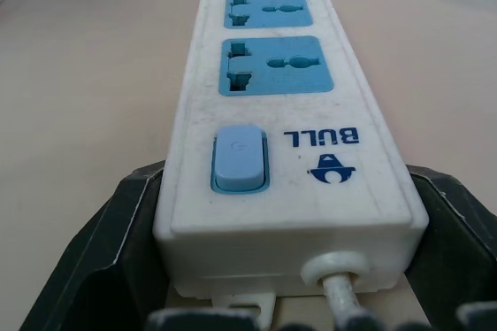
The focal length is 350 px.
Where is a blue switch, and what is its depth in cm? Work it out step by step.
Location: (239, 165)
Edges: (214, 158), (263, 158)
Span in the image = 263 - 214 = 49 px
Actual span ~ 1.0 cm
Depth = focal length * actual span / span in the image = 350 * 1.0 / 49 = 7.1 cm
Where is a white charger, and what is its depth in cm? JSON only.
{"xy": [289, 196], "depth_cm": 7.1}
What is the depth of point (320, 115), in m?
0.087
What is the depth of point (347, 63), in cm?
10.6
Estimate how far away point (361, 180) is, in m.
0.072
